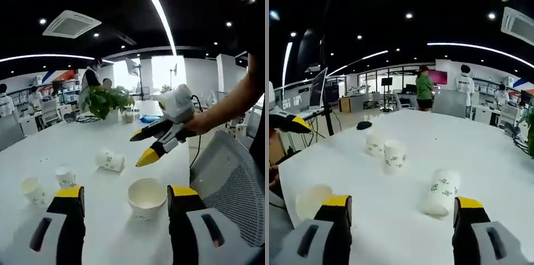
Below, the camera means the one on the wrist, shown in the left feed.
Prompt: What's the depth of the tipped cup at [109, 160] in this frame in centimetres? Answer in a sentence.
Response: The distance between the camera and the tipped cup at [109, 160] comes out to 37 cm.

Prompt: The surface at [160, 57] vs the surface at [92, 38], which is nearer the lens? Answer in a sentence.
Response: Comparing the surface at [160, 57] with the surface at [92, 38], the nearer to the camera is the surface at [92, 38].

Prompt: Report the depth value at the surface at [192, 215]. Give it in centimetres. Answer in a sentence.
Response: The distance between the camera and the surface at [192, 215] comes out to 5 cm.

Prompt: Range to the surface at [202, 61] in centimetres? Answer in a sentence.
Response: Looking through the camera, the surface at [202, 61] is about 401 cm away.

Prompt: Which one is closer up, the surface at [188, 61] or the surface at [132, 68]? Answer in a sentence.
Response: When the surface at [188, 61] and the surface at [132, 68] are compared by distance to the camera, the closer is the surface at [132, 68].

Prompt: Say the depth of the surface at [162, 68]. Give it in centimetres. Answer in a sentence.
Response: In this image, the depth of the surface at [162, 68] is roughly 491 cm.

